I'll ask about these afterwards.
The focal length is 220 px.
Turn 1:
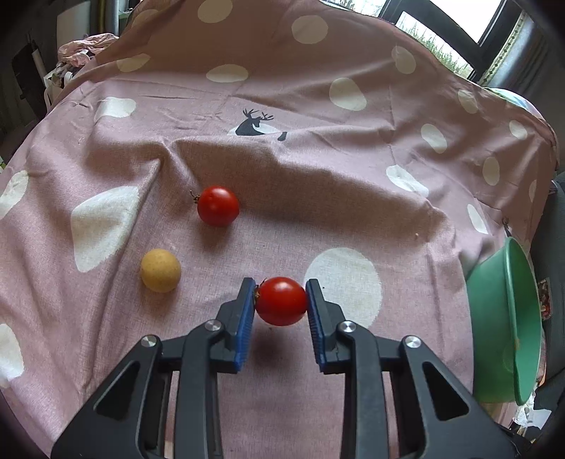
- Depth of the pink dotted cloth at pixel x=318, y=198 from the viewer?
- 6.7 inches
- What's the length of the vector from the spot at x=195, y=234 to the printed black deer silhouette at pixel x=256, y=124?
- 5.9 inches
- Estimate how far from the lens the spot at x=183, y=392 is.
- 1.7 inches
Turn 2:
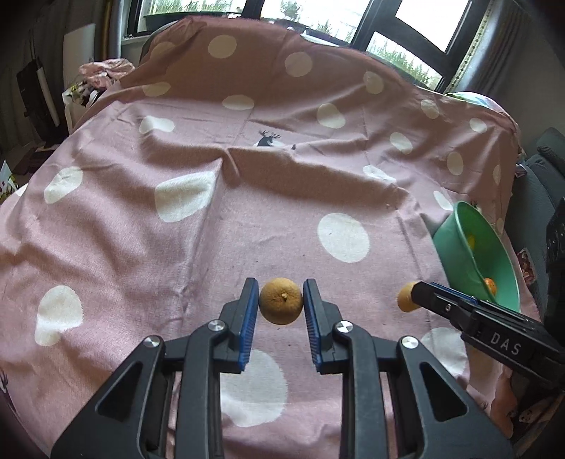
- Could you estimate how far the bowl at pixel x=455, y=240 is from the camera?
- 8.1 inches
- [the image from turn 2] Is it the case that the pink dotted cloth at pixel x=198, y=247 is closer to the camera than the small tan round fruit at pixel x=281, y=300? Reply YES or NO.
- NO
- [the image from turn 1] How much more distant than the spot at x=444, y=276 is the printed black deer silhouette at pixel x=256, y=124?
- 2.7 inches
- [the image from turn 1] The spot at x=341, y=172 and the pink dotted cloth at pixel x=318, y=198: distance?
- 1.2 inches
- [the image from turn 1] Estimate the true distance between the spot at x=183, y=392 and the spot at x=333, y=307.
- 2.9 inches
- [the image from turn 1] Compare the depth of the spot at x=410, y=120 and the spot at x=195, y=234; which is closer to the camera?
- The spot at x=195, y=234
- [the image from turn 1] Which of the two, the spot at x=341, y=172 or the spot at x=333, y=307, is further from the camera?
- The spot at x=341, y=172
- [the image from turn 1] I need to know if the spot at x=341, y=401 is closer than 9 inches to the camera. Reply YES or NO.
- YES
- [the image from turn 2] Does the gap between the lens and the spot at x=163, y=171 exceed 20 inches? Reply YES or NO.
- NO
